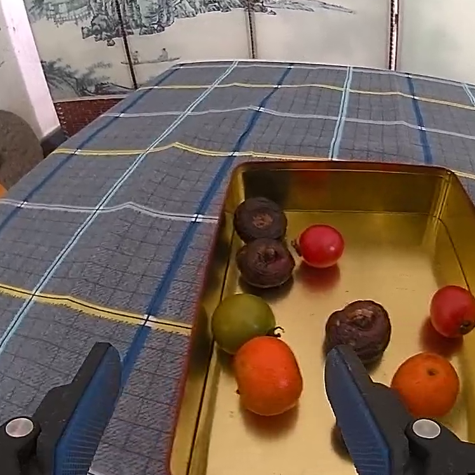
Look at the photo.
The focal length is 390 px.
How far apart are the orange located at 270,383 and the green tomato located at 242,317 in real space, point to point?
a: 0.15 metres
b: 0.08 metres
c: 0.04 metres
Answer:
c: 0.04 metres
I need to know which of the green tomato located at 242,317 and the gold tray located at 411,226 is farther from the camera.
a: the green tomato
b: the gold tray
Answer:
b: the gold tray
will need to grip the orange located at 270,383, how wide is it
Round it.
Answer:
0.03 metres.
